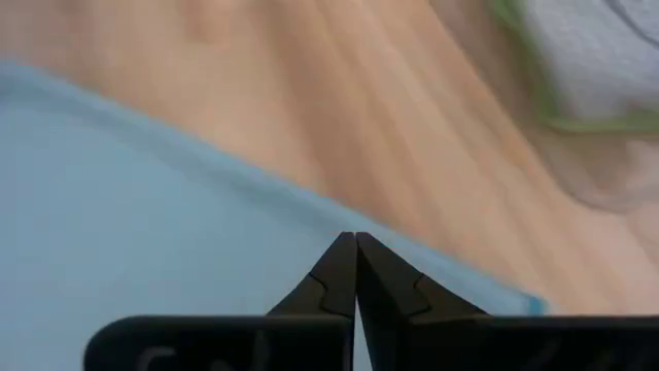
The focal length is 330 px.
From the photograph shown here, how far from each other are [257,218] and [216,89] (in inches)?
3.58

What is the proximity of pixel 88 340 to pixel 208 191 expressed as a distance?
9.4 cm

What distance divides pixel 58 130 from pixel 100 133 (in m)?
0.027

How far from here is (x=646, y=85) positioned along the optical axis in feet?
0.498

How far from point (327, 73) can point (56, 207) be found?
17.8 cm

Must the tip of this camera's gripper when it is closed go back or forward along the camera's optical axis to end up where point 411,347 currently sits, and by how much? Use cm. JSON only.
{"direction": "back", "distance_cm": 5.1}

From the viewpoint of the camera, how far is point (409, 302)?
6.3cm

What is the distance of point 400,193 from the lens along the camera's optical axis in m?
0.188

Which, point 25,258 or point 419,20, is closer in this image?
point 25,258

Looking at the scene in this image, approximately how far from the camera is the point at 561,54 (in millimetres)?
166

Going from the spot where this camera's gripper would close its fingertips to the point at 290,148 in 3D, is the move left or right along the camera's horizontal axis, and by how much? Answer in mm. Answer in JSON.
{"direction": "left", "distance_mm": 32}

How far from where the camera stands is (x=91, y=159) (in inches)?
7.79

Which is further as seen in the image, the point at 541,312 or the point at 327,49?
the point at 327,49

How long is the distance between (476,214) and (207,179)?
0.152m

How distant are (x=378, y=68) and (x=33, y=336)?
0.240m

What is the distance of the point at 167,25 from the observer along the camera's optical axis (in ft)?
0.758

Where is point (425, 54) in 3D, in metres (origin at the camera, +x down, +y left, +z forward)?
(-0.087, -0.065, 0.219)

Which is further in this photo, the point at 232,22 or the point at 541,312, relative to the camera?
the point at 232,22

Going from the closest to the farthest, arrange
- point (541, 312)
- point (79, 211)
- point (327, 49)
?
point (541, 312) → point (79, 211) → point (327, 49)

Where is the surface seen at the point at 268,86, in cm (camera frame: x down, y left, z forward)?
(-6.4, 3.7, 21.3)

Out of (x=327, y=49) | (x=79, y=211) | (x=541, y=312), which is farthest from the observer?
(x=327, y=49)

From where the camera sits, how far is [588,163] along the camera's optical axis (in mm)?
191

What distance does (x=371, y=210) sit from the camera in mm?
185

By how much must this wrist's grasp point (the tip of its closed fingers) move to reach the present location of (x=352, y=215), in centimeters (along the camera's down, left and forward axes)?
(-0.3, -0.3, 7.5)

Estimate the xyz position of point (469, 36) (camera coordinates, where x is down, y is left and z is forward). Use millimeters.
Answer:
(-101, -95, 223)

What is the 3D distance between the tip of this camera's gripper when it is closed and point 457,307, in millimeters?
50

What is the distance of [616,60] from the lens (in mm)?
152
